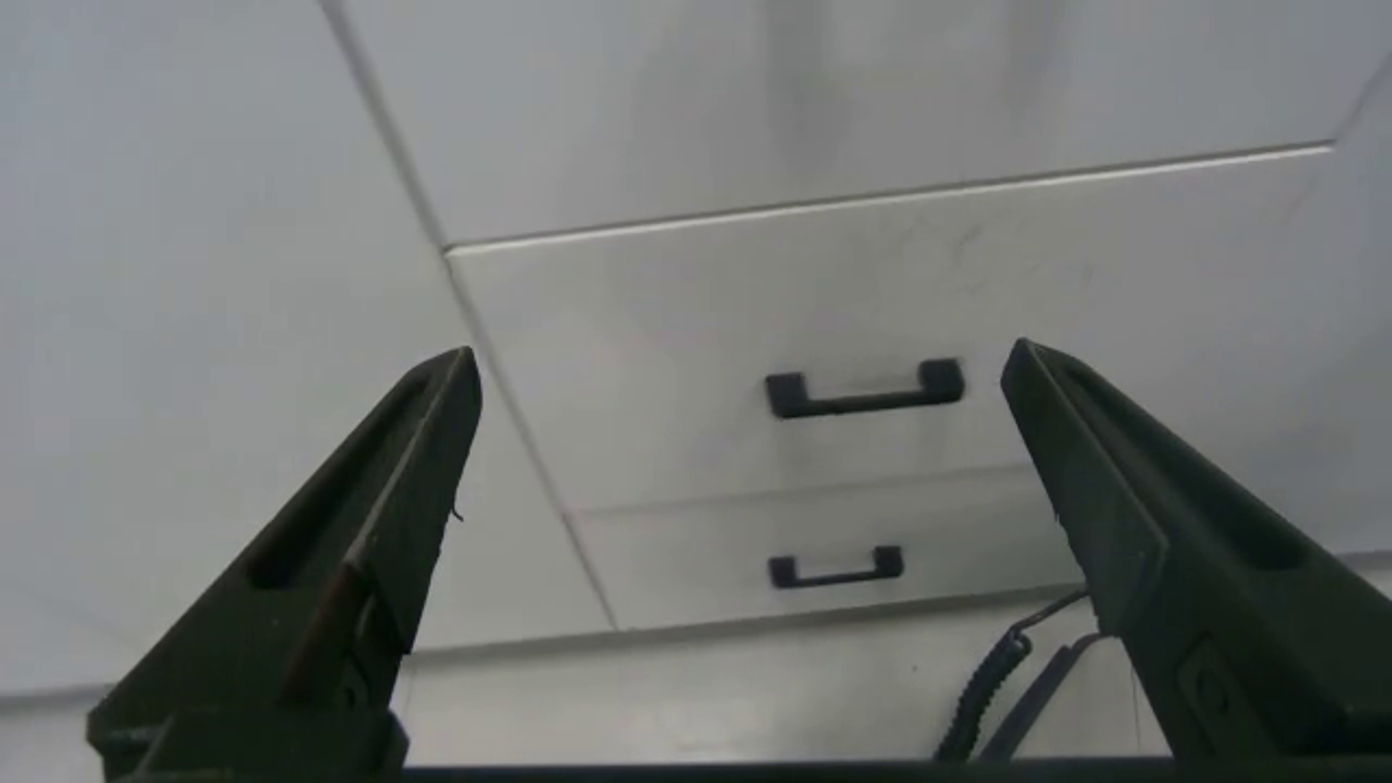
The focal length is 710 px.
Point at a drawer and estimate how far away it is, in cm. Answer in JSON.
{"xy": [1114, 264], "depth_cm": 32.1}
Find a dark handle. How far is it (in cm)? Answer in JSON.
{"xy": [886, 555], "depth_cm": 53.5}
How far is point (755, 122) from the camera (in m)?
0.25
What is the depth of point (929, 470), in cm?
44.8
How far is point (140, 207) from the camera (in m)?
0.26
